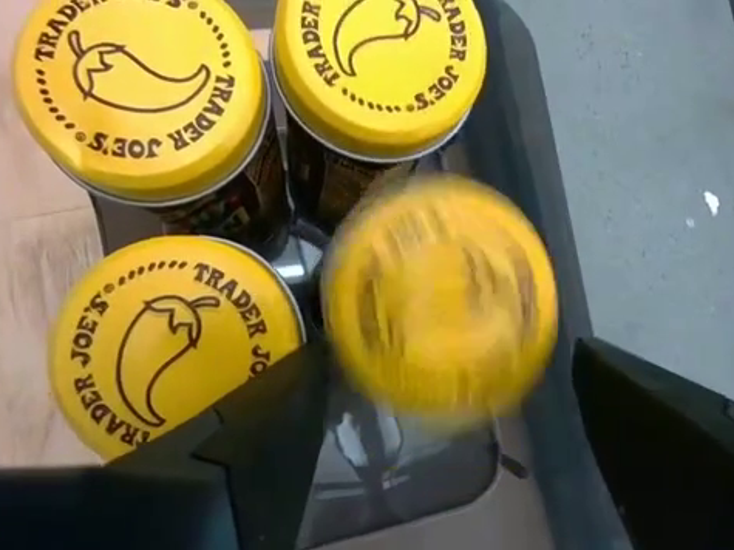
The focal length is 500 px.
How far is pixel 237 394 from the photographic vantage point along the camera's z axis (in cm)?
7.9

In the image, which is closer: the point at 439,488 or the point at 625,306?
the point at 439,488

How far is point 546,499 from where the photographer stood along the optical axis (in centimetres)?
21.6

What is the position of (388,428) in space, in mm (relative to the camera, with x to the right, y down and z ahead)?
(9, 65, 212)

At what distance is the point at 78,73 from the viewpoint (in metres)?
0.098

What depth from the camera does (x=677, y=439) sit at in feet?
0.220

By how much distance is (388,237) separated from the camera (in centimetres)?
10.1

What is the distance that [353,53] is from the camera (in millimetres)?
104

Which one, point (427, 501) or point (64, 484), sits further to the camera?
point (427, 501)

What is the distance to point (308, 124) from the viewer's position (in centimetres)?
10.8

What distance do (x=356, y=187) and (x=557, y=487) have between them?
6.50 inches

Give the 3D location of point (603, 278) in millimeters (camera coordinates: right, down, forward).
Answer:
(114, 2, 234)

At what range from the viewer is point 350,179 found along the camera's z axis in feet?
0.421

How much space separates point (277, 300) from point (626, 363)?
0.068 metres

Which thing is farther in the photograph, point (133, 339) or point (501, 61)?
point (501, 61)

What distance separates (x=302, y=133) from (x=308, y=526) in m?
0.164

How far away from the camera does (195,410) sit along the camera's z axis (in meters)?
0.096

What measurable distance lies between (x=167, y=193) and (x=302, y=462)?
0.059 m

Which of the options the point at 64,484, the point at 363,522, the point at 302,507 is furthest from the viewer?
the point at 363,522

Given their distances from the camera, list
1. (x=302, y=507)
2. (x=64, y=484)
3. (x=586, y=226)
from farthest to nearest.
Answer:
(x=586, y=226) → (x=302, y=507) → (x=64, y=484)

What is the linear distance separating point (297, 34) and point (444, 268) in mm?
56

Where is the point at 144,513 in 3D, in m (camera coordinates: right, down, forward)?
(-0.018, 0.020, 0.043)

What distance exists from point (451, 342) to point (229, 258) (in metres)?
0.047
